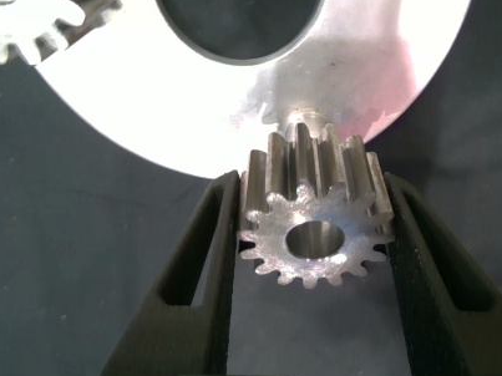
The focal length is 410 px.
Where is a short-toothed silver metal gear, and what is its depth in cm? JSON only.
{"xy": [315, 206], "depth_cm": 10.1}
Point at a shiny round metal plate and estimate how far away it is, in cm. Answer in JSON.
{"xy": [188, 105], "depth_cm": 13.5}
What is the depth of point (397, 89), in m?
0.13
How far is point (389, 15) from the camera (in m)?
0.12
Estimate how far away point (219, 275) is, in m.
0.08
